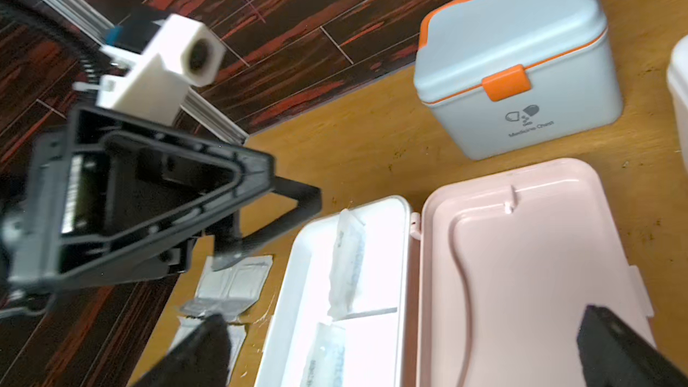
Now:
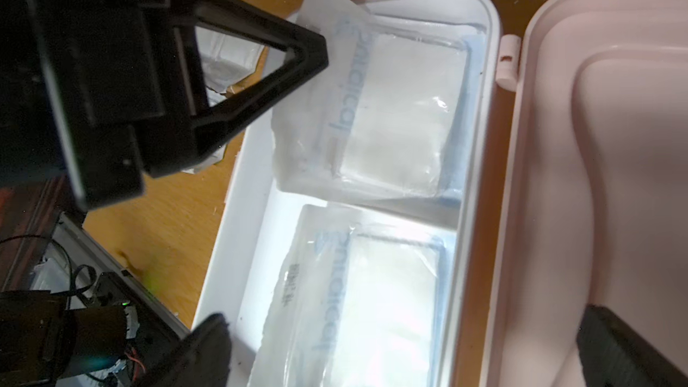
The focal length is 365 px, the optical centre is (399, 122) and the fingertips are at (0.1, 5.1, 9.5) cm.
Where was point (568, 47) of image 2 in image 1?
[444, 216]
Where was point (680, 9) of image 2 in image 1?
[482, 191]
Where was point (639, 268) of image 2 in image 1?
[489, 317]
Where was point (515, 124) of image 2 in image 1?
[421, 255]
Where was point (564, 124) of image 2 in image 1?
[447, 254]
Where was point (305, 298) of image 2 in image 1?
[319, 386]
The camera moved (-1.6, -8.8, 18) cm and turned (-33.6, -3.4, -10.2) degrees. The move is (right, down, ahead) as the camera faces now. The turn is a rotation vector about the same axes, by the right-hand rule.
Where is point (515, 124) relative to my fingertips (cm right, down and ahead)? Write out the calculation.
Same point in image 1: (421, 255)
Lens distortion: small, but non-square pixels can throw off triangulation
Estimated depth ≈ 15.9 cm
Right of the camera = (x - centre x) × depth / focal length = (515 - 399) × 15.9 / 365 = 5.1 cm
Down from the camera = (y - centre y) × depth / focal length = (124 - 122) × 15.9 / 365 = 0.1 cm
Offset = (right, down, depth) - fingertips = (5.1, 0.1, 15.9) - (0.1, 5.1, 9.5) = (5.0, -5.0, 6.4) cm
If I closed now, would that point be between the fingertips? no
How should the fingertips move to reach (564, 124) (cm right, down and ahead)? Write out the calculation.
Same point in image 1: (447, 254)
Lens distortion: small
Corrected for the turn = (447, 254) rotated by (33.6, 3.4, 10.2) degrees = (463, 42)
Parallax in x = 463 - 564 = -101 px
Pixels from centre = 463 - 399 = 64 px
Depth = (focal length × move right - pixels from centre × move ahead) / parallax = (365 × (-1.6) - 64 × 18) / (-101) = (-584 - 1152) / (-101) = -1736 / (-101) = 17.2 cm
Right of the camera = (x - centre x) × depth / focal length = (564 - 399) × 17.2 / 365 = 7.8 cm
Down from the camera = (y - centre y) × depth / focal length = (124 - 122) × 17.2 / 365 = 0.1 cm
Offset = (right, down, depth) - fingertips = (7.8, 0.1, 17.2) - (0.1, 5.1, 9.5) = (7.7, -5.0, 7.7) cm
If I closed now, would that point be between the fingertips? no
